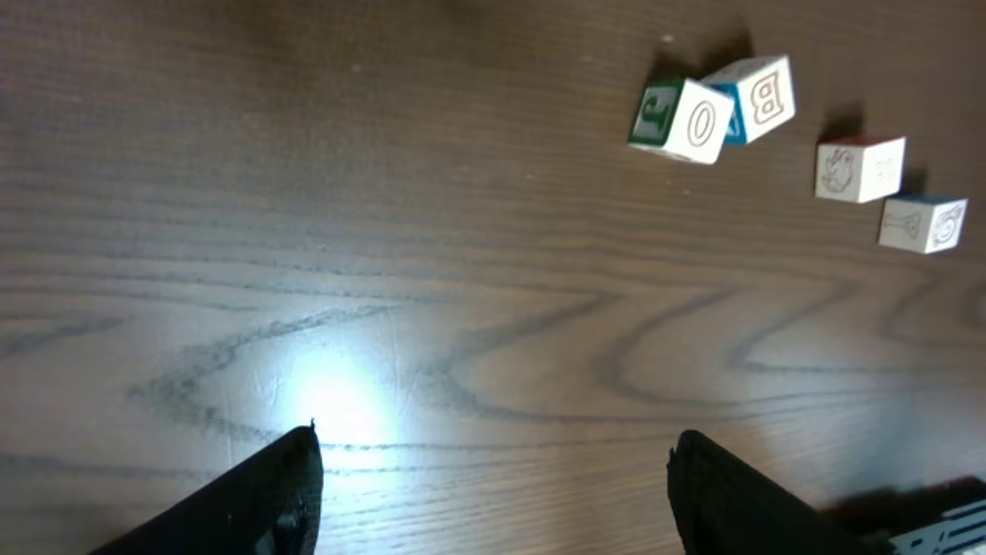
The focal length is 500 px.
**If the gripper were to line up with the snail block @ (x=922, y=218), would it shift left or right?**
Right, I think.

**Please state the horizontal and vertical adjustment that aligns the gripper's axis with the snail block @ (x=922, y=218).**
You'd move 10.2 in to the right and 1.1 in down.

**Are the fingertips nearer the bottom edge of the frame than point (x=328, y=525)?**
No.

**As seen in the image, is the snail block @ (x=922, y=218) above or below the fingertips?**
The snail block @ (x=922, y=218) appears above the fingertips in the image.

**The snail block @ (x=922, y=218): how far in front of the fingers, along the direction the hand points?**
8.6 in.

